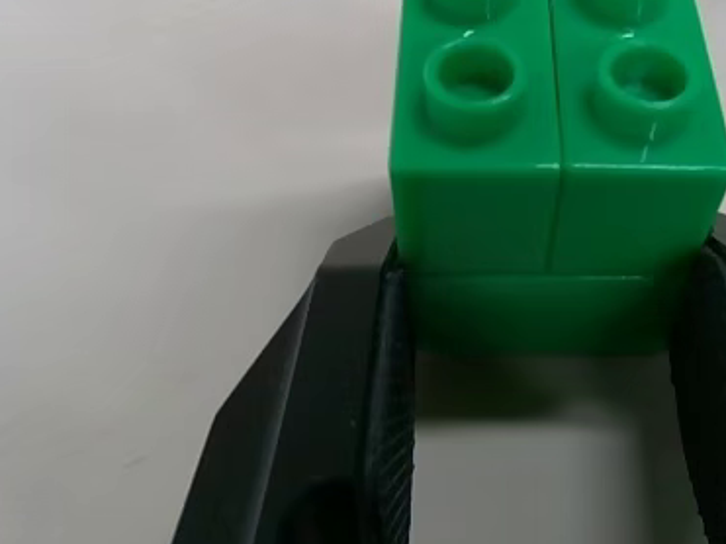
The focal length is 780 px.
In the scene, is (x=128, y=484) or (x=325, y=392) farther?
(x=128, y=484)

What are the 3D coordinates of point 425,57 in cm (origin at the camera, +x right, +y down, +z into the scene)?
(0.7, -2.3, 8.1)

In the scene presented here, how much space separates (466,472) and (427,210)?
3.2 cm

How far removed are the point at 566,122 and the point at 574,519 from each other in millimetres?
44

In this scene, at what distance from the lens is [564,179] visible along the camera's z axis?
7.1 cm

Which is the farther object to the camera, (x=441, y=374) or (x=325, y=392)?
(x=441, y=374)

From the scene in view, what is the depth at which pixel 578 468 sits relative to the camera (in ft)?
0.287

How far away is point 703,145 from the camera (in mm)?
70

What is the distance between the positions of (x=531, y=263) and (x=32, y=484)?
6.6 cm

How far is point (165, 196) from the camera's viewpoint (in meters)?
0.122

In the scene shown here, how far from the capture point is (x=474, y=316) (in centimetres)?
9.2

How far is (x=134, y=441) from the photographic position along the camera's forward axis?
10.0 cm

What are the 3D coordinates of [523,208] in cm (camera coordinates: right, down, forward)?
(1.6, -0.6, 7.5)

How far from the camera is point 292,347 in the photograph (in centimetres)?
7.4

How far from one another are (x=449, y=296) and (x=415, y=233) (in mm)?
12

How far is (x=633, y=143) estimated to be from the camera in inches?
2.79

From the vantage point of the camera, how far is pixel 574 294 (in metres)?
0.087

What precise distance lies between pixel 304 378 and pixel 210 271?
4.6 centimetres

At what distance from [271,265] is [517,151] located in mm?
46

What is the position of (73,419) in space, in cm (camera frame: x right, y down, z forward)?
(-3.6, 1.8, 10.4)
